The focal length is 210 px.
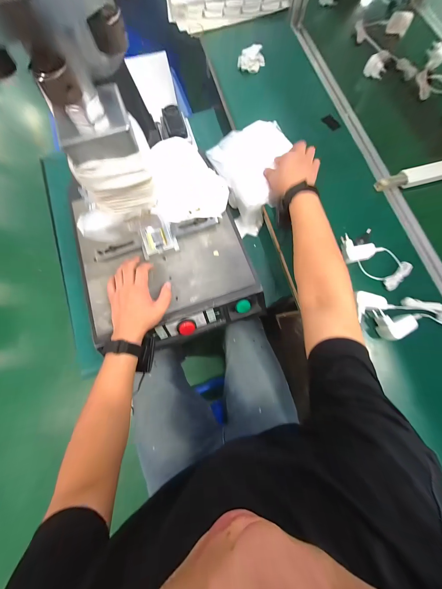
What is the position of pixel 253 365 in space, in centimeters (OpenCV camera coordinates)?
(9.2, 20.0, 58.8)

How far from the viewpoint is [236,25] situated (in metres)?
0.696

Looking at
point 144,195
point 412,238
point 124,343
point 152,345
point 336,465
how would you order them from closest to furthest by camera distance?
point 336,465
point 144,195
point 124,343
point 152,345
point 412,238

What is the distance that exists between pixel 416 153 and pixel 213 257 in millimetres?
818

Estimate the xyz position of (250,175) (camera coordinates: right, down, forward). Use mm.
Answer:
(77, -314, 556)

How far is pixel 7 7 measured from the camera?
131mm

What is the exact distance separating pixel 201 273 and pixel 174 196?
0.637ft

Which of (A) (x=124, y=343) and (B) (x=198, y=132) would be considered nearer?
(A) (x=124, y=343)

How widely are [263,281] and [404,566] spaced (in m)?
0.480

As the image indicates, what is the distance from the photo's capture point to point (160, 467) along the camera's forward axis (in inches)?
19.54

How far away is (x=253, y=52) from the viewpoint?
0.625m

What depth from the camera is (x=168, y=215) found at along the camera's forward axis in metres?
0.487

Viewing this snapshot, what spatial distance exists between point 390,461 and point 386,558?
0.062 metres

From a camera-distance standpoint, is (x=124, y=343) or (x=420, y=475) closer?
(x=420, y=475)

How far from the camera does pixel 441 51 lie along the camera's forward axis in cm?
62.4

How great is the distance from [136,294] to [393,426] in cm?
41.6

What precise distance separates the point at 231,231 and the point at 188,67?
4.742 feet

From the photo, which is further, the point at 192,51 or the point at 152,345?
the point at 192,51

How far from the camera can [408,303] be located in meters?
0.440

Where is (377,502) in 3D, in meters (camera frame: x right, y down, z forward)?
(0.128, 0.169, 0.171)

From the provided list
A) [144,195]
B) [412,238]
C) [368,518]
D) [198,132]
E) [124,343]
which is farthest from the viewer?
[198,132]

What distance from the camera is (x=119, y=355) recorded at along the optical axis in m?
0.373

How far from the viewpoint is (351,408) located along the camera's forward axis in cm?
22.4
